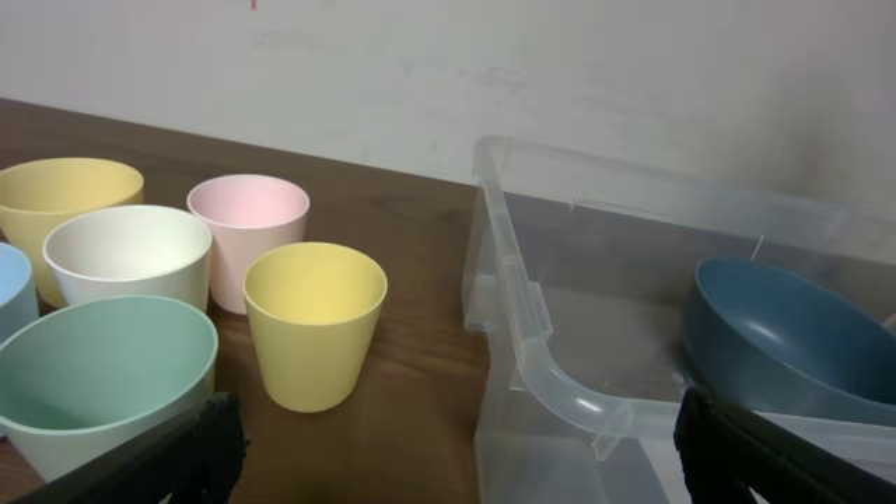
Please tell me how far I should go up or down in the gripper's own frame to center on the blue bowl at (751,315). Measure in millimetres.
The up/down move of the end effector in its own frame that lines it up with the blue bowl at (751,315) is 161 millimetres down.

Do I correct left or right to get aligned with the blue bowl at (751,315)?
With respect to the fingers, the blue bowl at (751,315) is located on the right.

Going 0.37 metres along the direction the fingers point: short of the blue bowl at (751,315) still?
no

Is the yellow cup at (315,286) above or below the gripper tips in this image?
The yellow cup at (315,286) appears above the gripper tips in the image.

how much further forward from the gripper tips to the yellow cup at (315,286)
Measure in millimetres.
The forward offset of the yellow cup at (315,286) from the gripper's fingertips along the gripper's pointing direction is 182 millimetres.

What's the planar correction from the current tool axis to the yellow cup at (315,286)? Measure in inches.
The alignment correction needed for the yellow cup at (315,286) in the tool frame is 3.4 inches left and 3.0 inches down.

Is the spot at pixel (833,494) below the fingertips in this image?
Yes.

